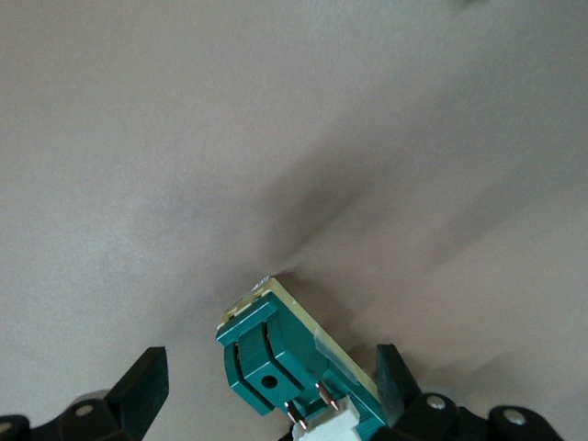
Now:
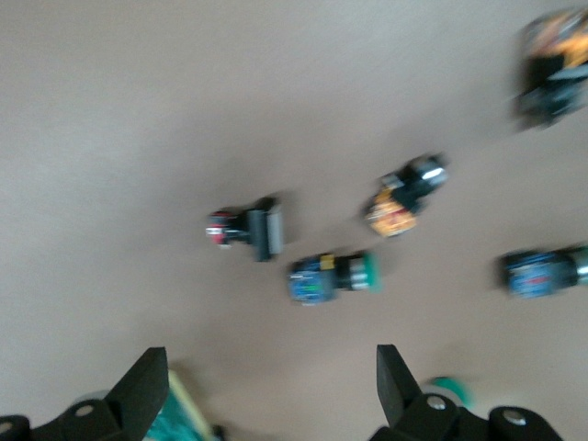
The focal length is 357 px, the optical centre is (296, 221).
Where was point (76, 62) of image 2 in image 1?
out of view
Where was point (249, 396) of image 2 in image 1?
[431, 290]
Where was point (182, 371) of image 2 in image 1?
[294, 275]
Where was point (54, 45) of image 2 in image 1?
out of view
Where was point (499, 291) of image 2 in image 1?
out of view
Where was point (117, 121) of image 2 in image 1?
out of view
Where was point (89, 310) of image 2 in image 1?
[101, 199]
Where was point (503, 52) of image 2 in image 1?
out of view
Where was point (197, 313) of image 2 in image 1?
[287, 131]
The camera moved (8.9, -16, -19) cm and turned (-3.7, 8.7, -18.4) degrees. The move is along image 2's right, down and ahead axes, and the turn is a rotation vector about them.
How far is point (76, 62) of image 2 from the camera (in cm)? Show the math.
Match in image 1: out of view, so can't triangulate
Depth ≈ 28.4 cm
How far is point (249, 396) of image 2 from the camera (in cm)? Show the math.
Match in image 1: (431, 290)
Lens distortion: small
With the camera's turn undone = (431, 290) rotated by (3.7, -8.7, 18.4) degrees = (348, 293)
Shift in y = 293 - 396 = -103 px
Pixels from centre = 293 - 221 = 72 px
Depth = (focal length × move down - pixels from centre × move ahead) / shift = (357 × (-16) - 72 × (-19)) / (-103) = (-5712 - (-1368)) / (-103) = -4344 / (-103) = 42.2 cm
